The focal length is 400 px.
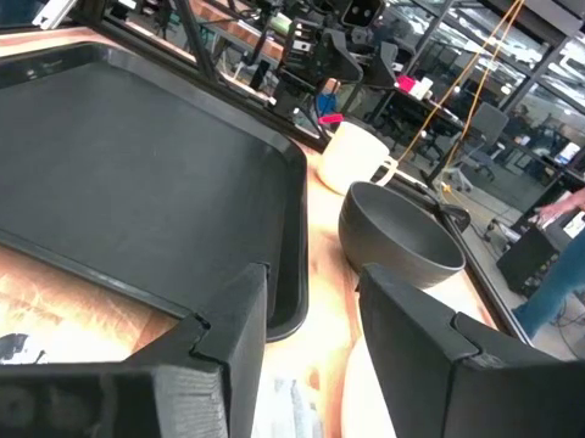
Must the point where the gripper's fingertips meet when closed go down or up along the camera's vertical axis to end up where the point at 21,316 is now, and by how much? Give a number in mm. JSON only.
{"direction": "down", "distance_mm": 37}

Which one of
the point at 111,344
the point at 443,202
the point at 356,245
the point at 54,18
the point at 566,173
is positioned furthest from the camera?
the point at 566,173

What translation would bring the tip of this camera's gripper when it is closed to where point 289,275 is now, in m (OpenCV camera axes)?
(-0.011, 0.033, 0.255)

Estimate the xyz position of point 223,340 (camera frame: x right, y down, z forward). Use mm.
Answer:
(-12, 20, 66)

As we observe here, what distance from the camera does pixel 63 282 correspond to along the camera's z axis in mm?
252

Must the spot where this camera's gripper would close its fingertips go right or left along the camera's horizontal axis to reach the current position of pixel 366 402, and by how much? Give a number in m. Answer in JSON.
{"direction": "right", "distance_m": 0.049}

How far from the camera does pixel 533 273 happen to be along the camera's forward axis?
3.256 meters

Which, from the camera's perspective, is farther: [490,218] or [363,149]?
[490,218]

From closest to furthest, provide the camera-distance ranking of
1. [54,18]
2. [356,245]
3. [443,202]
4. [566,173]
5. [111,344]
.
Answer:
1. [111,344]
2. [356,245]
3. [54,18]
4. [443,202]
5. [566,173]

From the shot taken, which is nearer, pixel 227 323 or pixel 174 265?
pixel 227 323

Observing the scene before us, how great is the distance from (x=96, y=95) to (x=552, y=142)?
15.533 feet

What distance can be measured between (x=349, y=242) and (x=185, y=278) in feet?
0.642

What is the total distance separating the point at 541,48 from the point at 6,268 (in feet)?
15.869

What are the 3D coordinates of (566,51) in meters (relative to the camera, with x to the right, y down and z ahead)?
(2.772, -1.698, 4.038)

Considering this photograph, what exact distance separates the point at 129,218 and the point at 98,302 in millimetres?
98

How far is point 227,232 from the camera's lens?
1.278 feet

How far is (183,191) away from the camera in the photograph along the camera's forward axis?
409mm

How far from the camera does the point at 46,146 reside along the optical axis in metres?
0.352

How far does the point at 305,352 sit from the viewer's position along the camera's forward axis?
31.5 centimetres

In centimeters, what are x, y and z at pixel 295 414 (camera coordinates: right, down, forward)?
(0.2, 12.2, 24.5)

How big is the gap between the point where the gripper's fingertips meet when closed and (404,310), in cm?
3.7

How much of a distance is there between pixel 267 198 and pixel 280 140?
0.186m

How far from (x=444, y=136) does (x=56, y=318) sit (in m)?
4.264

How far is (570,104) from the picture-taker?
4073 millimetres

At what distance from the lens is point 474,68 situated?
4048mm

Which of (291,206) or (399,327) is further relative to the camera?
(291,206)

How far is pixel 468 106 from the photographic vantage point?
163.37 inches
